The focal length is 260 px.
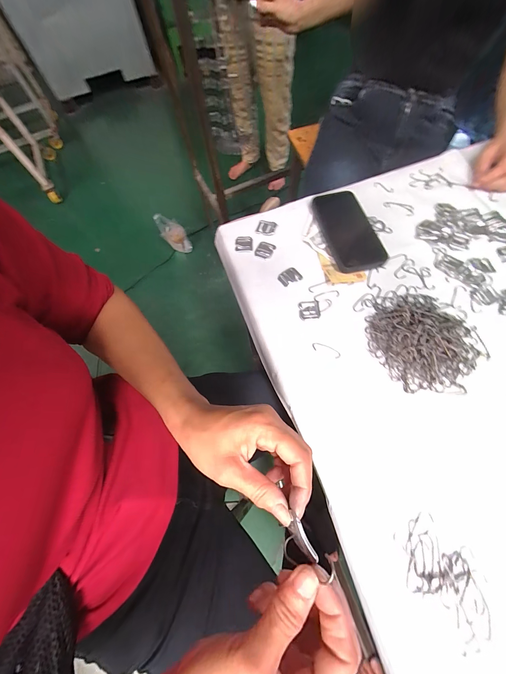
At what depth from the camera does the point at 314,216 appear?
471 mm

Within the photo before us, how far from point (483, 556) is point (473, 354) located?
0.761ft

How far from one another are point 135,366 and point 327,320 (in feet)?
0.88

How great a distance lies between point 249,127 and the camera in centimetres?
153.7

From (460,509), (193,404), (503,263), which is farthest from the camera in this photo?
(503,263)

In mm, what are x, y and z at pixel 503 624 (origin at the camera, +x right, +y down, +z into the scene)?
(242, 278, 251)

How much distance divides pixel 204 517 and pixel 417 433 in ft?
0.97

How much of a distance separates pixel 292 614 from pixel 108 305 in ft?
0.97

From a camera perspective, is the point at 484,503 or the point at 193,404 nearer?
the point at 193,404

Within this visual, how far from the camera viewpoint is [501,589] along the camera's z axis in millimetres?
261

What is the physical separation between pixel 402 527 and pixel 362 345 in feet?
0.71

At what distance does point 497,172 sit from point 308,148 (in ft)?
2.05

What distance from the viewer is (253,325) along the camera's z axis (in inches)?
15.73

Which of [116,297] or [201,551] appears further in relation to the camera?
[201,551]

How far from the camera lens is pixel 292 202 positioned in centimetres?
49.3

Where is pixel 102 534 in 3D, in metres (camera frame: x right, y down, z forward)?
(-0.144, 0.189, 0.248)

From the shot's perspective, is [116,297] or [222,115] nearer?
[116,297]

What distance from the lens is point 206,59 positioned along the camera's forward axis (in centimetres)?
100.4

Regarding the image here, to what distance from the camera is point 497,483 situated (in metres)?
0.30

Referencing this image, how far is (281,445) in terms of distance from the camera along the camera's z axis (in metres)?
0.19

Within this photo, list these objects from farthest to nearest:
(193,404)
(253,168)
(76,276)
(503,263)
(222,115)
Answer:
(253,168) → (222,115) → (503,263) → (76,276) → (193,404)

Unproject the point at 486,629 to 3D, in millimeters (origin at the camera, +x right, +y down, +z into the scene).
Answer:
(226, 284, 251)

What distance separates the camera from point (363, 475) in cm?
31.6
